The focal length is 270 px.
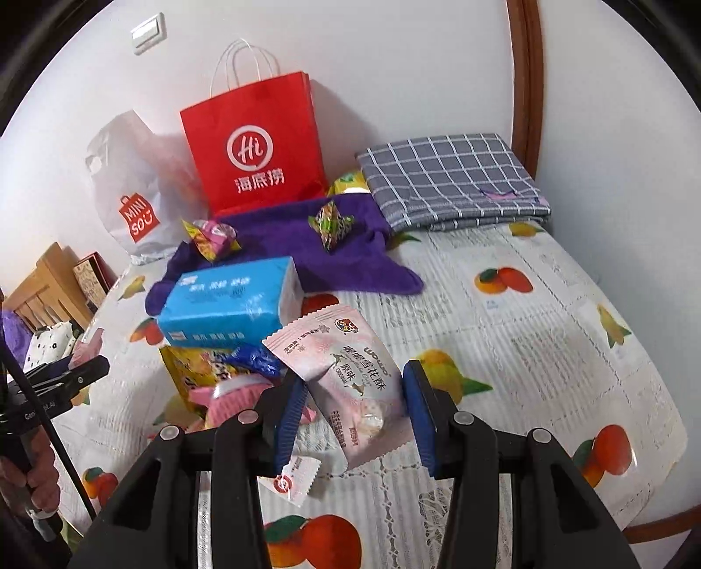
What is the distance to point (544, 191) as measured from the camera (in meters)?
0.48

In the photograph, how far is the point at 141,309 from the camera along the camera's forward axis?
347 millimetres

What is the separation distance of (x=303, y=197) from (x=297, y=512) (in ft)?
1.52

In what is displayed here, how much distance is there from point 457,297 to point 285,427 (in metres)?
0.26

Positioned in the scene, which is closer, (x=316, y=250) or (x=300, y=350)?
(x=300, y=350)

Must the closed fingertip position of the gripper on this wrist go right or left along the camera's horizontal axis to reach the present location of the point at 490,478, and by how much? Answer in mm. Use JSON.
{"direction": "right", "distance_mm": 32}

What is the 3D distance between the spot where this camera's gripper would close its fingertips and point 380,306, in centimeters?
17.0

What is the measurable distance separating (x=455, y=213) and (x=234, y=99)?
1.328 ft

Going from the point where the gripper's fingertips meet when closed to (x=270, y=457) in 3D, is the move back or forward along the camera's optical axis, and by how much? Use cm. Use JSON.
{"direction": "back", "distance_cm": 6.5}

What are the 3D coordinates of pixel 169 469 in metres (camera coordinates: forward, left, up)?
(0.048, 0.049, -0.045)

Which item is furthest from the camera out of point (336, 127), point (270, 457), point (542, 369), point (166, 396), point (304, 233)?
point (336, 127)

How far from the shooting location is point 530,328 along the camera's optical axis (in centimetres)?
24.4

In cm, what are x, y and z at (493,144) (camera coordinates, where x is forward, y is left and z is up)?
(46.1, -29.5, 33.1)

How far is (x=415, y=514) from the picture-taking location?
142 mm

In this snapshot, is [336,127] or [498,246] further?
[336,127]

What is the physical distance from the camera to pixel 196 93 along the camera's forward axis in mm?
360

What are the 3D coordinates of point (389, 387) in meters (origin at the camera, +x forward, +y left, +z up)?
(0.105, -0.013, -0.036)

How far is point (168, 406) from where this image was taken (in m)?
0.22

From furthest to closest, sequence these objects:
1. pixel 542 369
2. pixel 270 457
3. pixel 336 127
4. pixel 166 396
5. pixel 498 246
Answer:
pixel 336 127 → pixel 498 246 → pixel 166 396 → pixel 542 369 → pixel 270 457

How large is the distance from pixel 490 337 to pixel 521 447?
0.20 metres

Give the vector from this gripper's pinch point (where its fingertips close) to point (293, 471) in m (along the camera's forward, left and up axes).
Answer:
(0.029, 0.045, -0.085)

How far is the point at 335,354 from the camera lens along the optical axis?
110 mm

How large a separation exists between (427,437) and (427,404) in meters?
0.01

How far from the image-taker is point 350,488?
6.37 inches

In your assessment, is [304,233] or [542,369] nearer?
[542,369]

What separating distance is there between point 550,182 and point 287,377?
64.7cm

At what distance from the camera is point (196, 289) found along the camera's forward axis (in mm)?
260
